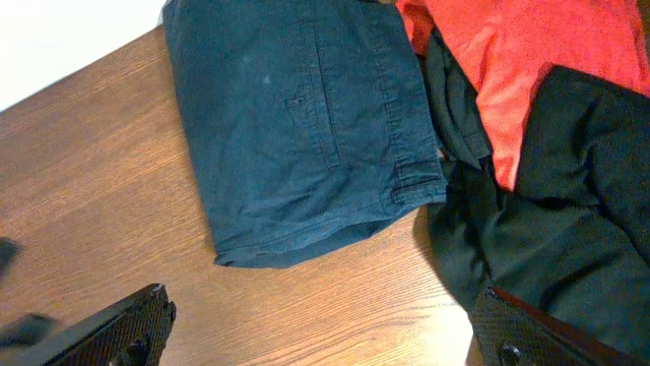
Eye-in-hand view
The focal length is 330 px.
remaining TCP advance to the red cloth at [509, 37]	26.2 centimetres
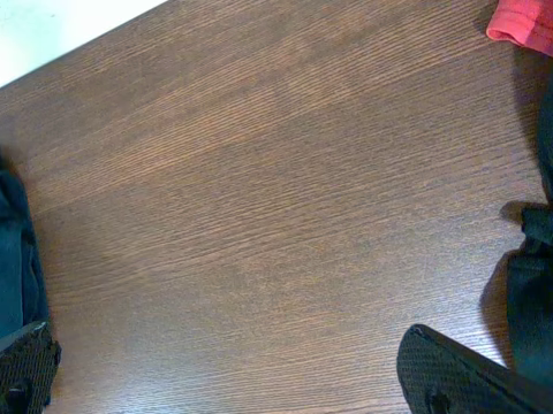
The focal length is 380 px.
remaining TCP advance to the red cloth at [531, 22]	22.7 centimetres
